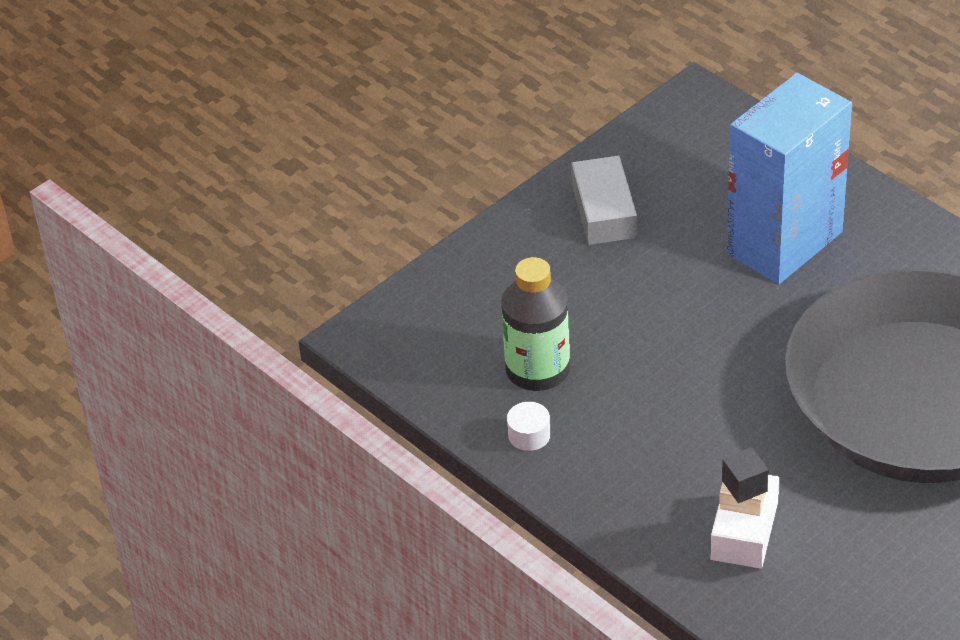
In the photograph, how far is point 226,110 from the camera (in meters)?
3.967

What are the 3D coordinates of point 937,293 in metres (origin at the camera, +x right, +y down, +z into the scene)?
(0.413, -0.024, 2.261)

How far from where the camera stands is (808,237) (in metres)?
2.315

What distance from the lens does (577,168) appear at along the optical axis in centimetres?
239.7

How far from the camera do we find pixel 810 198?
2280mm

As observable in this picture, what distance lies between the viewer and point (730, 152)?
2.258 metres

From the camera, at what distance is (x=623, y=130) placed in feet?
8.135

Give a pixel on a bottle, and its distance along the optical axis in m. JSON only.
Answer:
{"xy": [535, 328], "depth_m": 2.184}

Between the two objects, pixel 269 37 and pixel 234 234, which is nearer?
pixel 234 234

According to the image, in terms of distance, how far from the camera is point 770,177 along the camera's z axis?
2236 mm

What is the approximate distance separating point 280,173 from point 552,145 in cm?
42.2

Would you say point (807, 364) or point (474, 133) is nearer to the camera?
point (807, 364)

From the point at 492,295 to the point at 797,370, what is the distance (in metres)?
0.304

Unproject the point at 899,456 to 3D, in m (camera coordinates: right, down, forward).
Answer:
(0.362, 0.118, 2.161)

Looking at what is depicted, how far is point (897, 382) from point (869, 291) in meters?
0.092

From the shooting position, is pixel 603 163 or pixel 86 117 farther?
pixel 86 117

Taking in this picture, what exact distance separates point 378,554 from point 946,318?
675 mm

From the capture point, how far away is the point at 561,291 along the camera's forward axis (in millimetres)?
2195
